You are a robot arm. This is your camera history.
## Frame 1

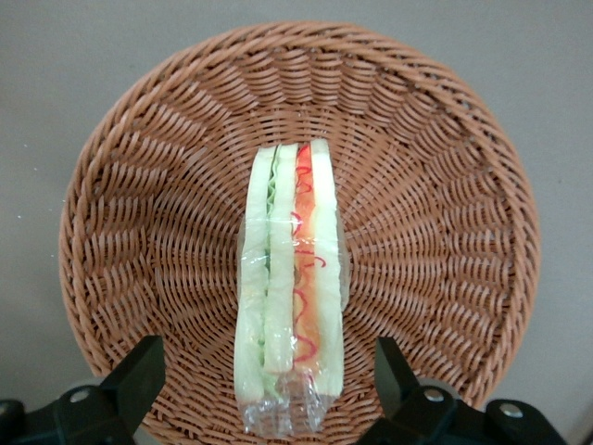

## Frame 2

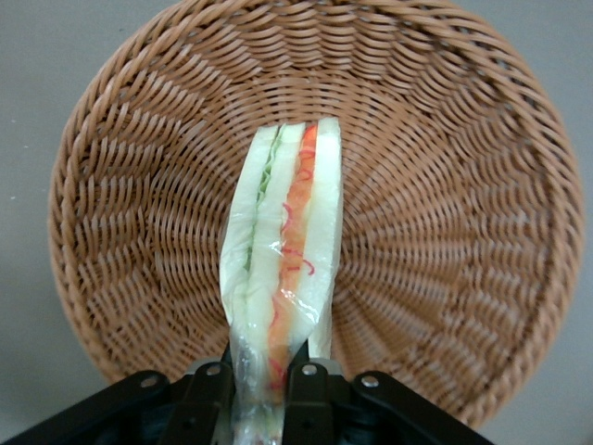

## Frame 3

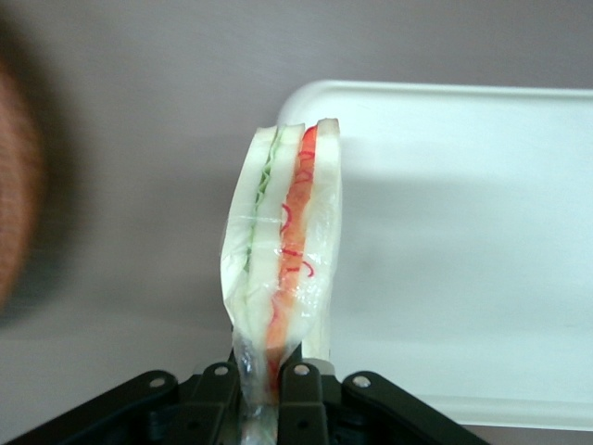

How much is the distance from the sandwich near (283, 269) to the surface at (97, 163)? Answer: approximately 19.0cm
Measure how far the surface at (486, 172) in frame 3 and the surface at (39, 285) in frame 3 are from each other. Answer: approximately 35.4cm
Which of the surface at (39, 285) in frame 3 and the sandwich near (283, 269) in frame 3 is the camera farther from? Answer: the surface at (39, 285) in frame 3
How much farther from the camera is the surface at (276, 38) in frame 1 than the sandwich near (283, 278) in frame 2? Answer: 4.5cm
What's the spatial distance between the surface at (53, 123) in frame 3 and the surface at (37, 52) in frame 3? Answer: approximately 4.5cm
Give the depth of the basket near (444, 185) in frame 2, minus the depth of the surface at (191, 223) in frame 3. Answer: -4.6cm
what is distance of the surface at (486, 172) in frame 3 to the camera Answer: approximately 24.9cm
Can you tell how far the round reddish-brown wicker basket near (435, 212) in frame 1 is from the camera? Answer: approximately 25.5cm
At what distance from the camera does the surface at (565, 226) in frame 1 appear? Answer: approximately 27.3cm
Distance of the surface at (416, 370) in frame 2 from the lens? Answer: approximately 24.7cm
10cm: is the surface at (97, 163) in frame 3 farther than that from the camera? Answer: yes
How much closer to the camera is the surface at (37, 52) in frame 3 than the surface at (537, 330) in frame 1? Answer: 4.9cm
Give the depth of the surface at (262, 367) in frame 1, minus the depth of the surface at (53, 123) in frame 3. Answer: -10.0cm
